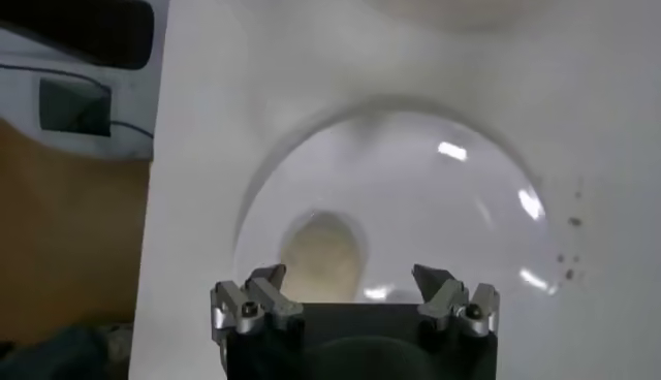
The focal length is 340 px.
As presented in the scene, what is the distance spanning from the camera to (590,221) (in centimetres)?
35.7

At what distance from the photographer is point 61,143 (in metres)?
0.829

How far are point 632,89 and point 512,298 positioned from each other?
0.850 feet

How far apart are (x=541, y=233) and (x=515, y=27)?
0.219 metres

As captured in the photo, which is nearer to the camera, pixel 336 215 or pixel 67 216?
pixel 336 215

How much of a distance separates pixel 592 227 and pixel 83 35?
0.972 m

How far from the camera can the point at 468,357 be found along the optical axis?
13.4 centimetres

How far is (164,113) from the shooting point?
13.16 inches

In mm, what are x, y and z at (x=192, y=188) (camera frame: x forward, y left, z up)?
(335, 141, 3)

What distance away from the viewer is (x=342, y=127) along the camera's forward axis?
0.319 metres

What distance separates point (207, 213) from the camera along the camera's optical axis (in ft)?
1.100

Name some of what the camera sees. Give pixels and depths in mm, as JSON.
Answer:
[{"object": "plate", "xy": [434, 218], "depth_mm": 345}]

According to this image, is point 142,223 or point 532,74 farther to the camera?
point 142,223

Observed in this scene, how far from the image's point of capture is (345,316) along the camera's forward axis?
6.39 inches

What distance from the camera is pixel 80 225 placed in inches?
40.30

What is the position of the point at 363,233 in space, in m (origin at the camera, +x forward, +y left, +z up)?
(0.341, -0.029, -0.043)

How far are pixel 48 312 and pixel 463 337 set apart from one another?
4.306 ft
